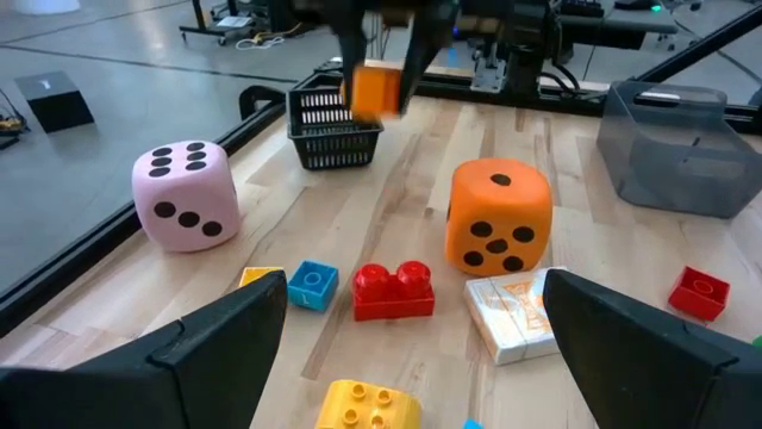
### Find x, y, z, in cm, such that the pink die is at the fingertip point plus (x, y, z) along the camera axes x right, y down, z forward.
(-18.0, -4.4, 21.5)

